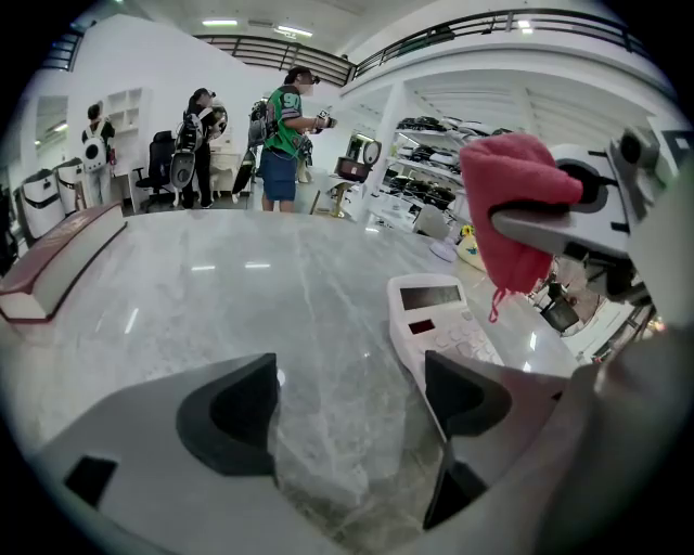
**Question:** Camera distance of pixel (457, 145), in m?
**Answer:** I'd say 1.396 meters.

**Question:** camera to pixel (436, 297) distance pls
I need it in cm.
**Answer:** That's 15.7 centimeters.

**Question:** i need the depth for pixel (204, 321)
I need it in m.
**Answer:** The depth is 0.102 meters.

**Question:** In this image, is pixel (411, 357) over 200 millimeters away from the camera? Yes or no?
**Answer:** No.

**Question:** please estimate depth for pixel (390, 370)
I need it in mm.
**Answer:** It's 120 millimeters away.

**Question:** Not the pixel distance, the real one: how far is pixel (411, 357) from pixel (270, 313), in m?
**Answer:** The distance is about 0.119 meters.

